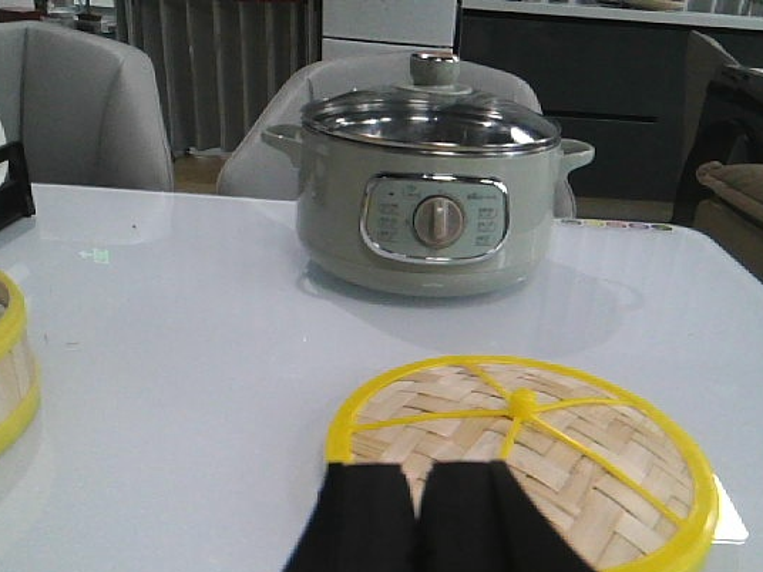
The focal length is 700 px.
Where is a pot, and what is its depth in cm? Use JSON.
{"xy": [432, 177], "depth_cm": 55.6}
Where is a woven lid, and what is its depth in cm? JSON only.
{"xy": [615, 475], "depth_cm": 37.1}
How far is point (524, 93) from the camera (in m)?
1.02
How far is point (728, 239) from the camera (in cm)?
160.3
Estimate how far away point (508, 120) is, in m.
0.63
